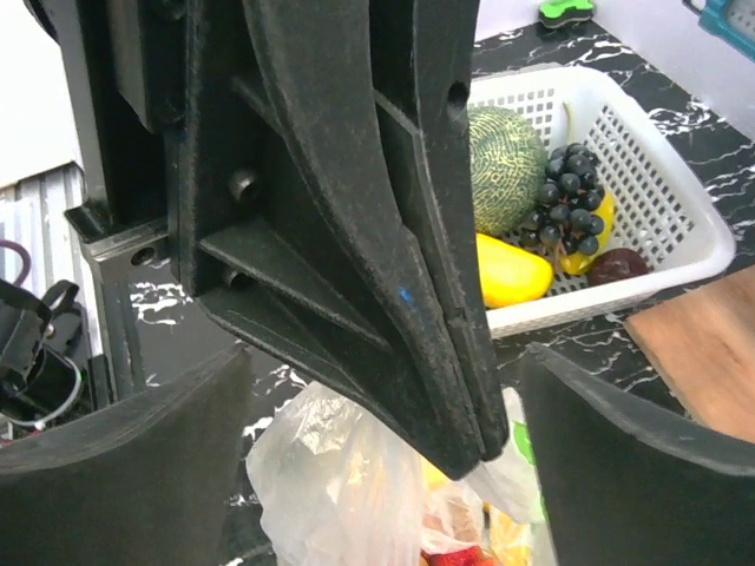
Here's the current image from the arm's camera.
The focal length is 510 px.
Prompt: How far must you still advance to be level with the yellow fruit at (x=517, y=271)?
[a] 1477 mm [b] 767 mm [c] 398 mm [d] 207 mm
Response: d

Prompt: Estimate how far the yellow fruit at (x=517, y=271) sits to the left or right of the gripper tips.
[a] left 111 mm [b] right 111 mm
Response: b

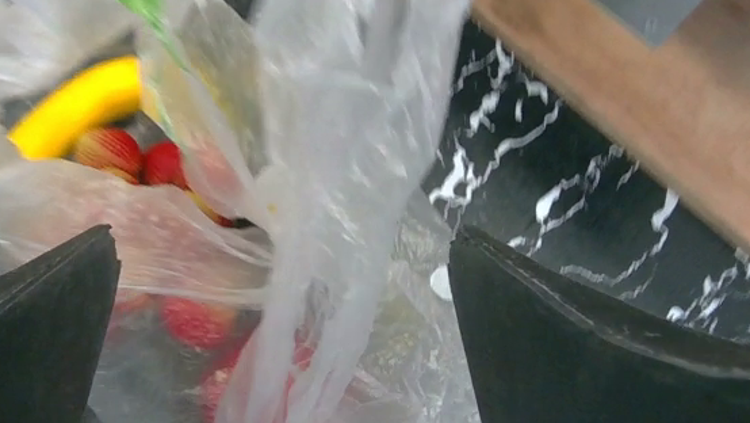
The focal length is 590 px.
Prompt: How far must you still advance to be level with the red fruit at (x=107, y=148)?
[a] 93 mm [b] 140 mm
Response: b

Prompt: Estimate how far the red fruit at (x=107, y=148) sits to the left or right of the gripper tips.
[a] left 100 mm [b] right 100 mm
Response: a

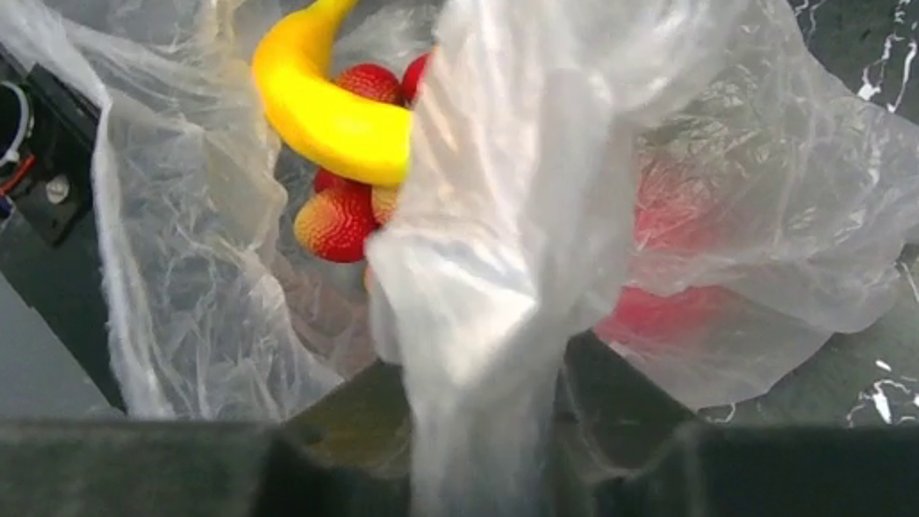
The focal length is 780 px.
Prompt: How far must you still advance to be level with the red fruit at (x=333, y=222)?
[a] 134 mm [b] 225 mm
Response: a

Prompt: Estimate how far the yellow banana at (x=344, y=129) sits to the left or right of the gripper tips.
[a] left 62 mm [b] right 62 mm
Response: a

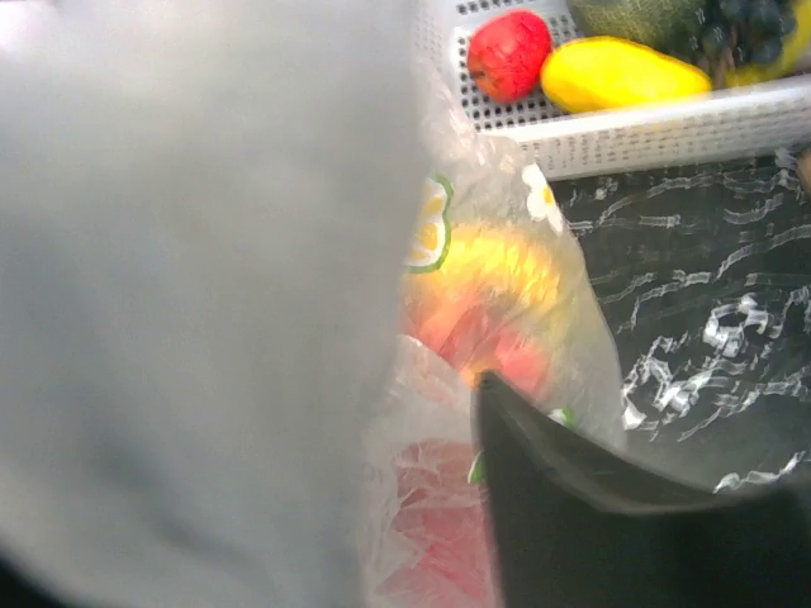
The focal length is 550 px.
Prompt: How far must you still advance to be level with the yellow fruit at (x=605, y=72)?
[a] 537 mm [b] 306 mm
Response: b

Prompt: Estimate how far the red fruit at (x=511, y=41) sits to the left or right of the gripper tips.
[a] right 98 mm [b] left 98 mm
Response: a

